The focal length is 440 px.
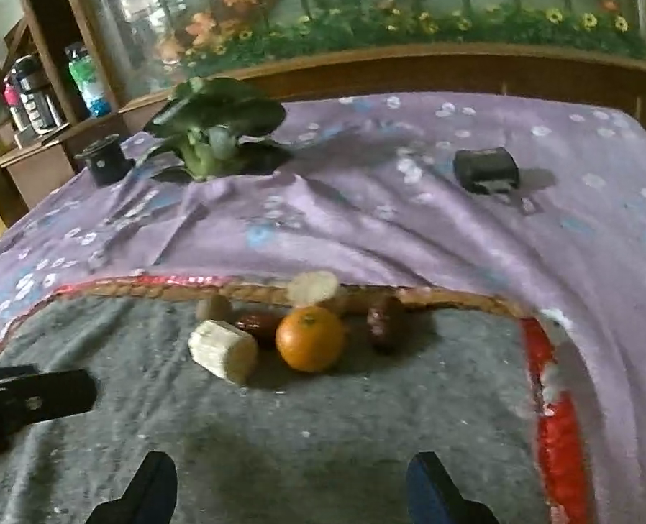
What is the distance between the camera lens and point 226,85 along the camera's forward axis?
42.3cm

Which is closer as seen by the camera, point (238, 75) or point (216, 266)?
point (216, 266)

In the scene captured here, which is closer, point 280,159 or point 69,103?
point 280,159

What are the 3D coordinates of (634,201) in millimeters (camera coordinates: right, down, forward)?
(258, -64, 302)

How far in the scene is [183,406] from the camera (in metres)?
0.214

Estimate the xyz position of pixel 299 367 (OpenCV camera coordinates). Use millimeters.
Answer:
(-11, 51, 210)

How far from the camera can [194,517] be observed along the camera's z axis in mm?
160

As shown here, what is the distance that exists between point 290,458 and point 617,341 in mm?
183

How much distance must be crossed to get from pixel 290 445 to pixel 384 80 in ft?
3.982

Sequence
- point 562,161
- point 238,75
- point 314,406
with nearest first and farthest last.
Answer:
point 314,406 → point 562,161 → point 238,75

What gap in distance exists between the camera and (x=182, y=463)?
18.4cm

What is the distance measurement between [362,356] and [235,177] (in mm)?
268

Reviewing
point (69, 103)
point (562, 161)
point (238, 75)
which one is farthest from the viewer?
point (69, 103)

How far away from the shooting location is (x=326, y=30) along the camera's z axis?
4.037 ft

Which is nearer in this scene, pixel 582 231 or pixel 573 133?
pixel 582 231

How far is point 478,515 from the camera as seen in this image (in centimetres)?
7.9

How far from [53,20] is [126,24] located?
365 millimetres

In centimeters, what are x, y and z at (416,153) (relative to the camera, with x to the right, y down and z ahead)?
(9.5, -11.2, 43.7)

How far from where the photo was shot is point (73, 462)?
0.191 m

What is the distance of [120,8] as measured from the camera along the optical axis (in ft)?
4.209

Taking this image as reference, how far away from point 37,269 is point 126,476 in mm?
335

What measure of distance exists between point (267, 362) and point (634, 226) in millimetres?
284

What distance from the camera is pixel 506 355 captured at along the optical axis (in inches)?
7.61
